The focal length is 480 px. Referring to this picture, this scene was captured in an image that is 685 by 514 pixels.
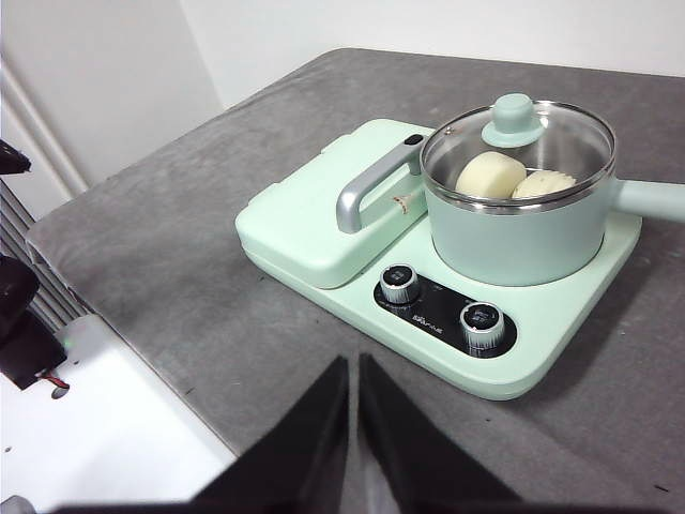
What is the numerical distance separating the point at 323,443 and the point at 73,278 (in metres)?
0.69

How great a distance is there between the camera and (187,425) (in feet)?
1.48

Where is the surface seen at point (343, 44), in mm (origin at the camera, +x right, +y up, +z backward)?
(-19, 494, -1132)

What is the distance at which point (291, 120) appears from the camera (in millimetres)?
898

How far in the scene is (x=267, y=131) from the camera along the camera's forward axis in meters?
0.89

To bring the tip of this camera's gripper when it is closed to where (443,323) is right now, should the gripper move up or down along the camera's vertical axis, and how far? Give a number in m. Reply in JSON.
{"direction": "down", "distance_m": 0.027}

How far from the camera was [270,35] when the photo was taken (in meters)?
1.29

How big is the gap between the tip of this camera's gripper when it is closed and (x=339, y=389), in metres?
0.02

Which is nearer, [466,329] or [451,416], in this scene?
[466,329]

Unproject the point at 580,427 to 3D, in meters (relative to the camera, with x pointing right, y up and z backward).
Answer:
(0.174, -0.131, -0.367)

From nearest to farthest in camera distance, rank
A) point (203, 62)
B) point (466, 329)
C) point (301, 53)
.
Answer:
point (466, 329) → point (301, 53) → point (203, 62)

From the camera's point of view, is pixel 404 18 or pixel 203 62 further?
pixel 203 62

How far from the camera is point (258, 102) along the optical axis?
999 mm

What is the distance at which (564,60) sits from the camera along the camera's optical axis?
808 mm

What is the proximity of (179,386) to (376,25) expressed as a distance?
2.818 feet

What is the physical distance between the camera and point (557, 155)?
1.416 feet

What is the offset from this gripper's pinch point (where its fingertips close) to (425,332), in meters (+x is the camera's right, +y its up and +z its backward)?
(0.060, -0.034, -0.274)

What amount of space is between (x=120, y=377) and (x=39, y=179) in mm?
1122

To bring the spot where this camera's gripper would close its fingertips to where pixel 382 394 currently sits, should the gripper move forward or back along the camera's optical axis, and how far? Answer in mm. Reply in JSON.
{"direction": "back", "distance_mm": 25}

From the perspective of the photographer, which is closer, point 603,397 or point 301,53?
point 603,397

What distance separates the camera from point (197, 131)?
3.141 ft

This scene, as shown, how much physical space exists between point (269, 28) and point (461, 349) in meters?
1.16

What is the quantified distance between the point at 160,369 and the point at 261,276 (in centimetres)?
15.1

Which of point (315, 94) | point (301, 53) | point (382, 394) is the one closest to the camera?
point (382, 394)

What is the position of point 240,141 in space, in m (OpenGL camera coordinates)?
(-0.201, 0.206, -0.875)

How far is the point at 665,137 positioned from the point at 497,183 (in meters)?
0.33

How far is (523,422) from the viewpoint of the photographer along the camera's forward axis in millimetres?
380
